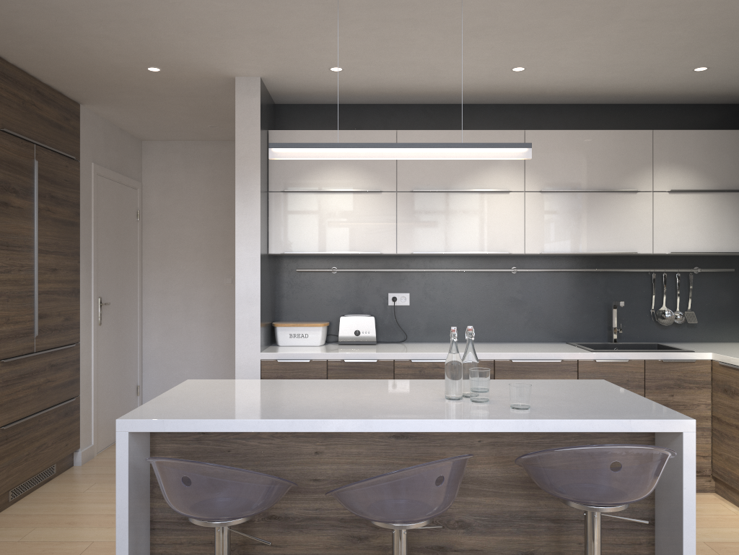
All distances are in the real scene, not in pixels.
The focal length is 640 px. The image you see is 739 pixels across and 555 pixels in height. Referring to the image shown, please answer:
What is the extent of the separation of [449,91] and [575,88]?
2.60ft

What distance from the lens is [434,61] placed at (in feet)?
11.7

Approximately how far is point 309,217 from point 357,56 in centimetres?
108

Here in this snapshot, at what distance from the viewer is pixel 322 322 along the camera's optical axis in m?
4.27

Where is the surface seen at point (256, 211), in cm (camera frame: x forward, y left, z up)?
(383, 68, 40)

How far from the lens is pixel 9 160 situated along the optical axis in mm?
3565

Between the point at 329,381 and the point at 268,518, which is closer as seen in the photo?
the point at 268,518

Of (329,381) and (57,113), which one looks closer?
(329,381)

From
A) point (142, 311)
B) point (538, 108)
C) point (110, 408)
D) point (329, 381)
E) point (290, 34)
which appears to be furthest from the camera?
point (142, 311)

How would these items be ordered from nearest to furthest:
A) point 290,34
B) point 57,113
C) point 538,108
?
point 290,34
point 57,113
point 538,108

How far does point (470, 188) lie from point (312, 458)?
2384 mm

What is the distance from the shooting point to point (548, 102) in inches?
173

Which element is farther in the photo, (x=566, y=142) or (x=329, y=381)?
(x=566, y=142)

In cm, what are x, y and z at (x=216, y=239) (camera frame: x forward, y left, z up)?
(563, 134, 33)

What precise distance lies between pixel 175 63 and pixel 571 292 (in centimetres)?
293

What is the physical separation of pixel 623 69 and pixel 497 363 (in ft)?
6.09

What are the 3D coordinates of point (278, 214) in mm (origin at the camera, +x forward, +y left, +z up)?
(4111, 586, 401)

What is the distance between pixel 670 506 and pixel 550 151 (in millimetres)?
2539

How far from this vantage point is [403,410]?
2164 mm

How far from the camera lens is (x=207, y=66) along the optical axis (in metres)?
3.64

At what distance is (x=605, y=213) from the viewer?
4.11 metres

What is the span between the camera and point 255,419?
2031mm

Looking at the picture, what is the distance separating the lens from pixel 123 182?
5187 mm
